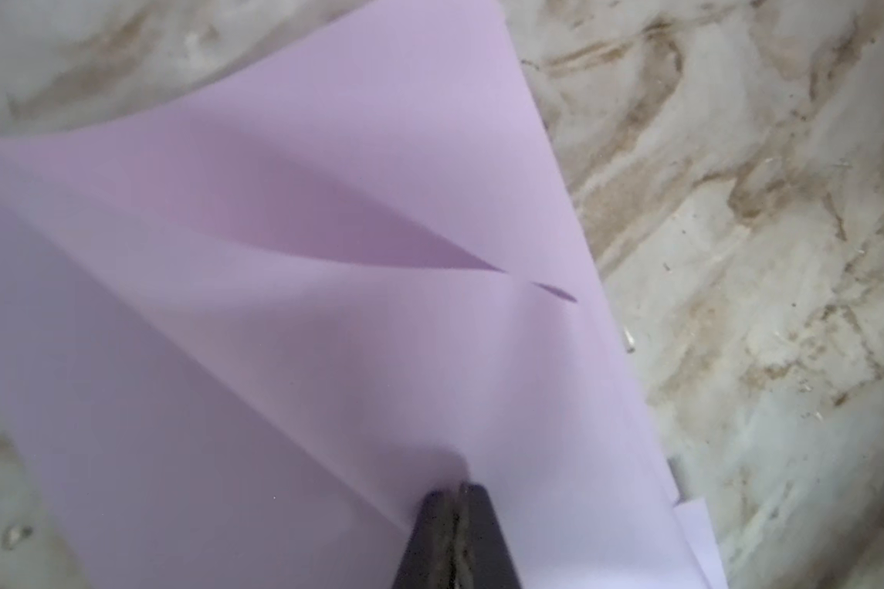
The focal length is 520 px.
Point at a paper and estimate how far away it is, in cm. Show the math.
Pixel: (269, 292)
Edge pixels: (49, 502), (599, 285)
Apparent size = sqrt((599 - 49)^2 + (502 - 285)^2) = 591 px
Actual size ≈ 9.9 cm
Depth = focal length * actual size / apparent size = 520 * 9.9 / 591 = 8.7 cm
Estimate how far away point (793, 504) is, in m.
0.114
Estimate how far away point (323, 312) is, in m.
0.088
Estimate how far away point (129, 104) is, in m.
0.082
